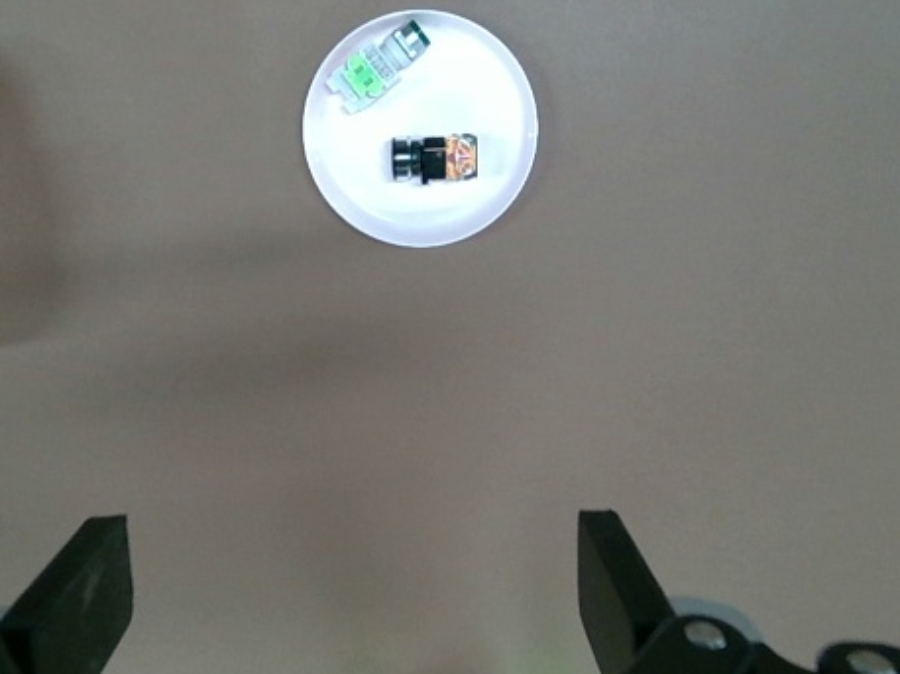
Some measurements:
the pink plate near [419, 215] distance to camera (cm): 62.2
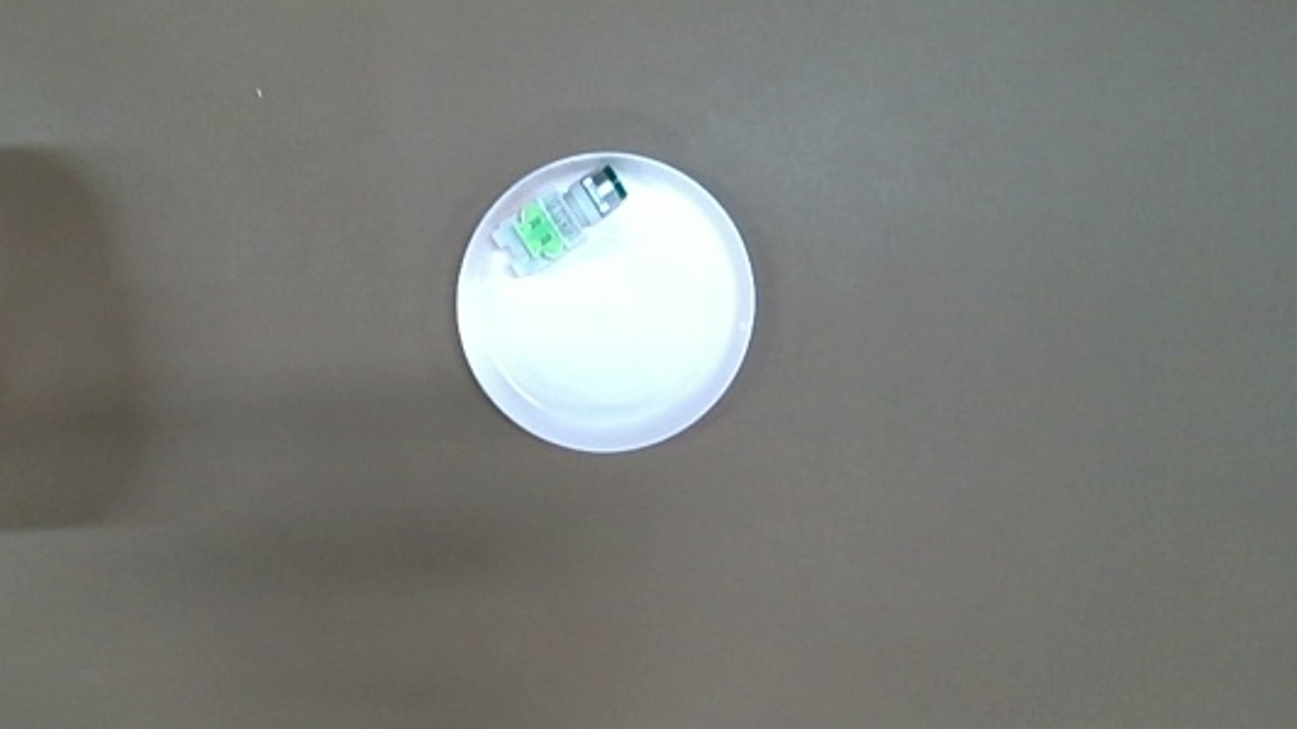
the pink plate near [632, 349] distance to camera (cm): 60.3
